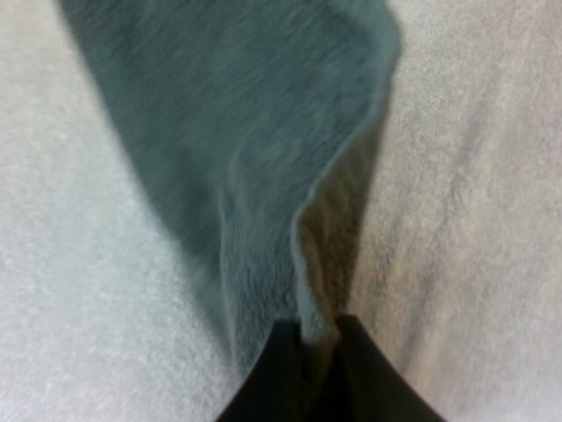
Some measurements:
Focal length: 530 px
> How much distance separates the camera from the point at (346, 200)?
approx. 304 millimeters
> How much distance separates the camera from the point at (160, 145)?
approx. 351 millimeters
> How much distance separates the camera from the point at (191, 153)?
approx. 345 millimeters
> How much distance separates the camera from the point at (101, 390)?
approx. 388 millimeters
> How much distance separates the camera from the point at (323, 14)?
approx. 334 millimeters
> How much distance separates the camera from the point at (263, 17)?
approx. 344 millimeters
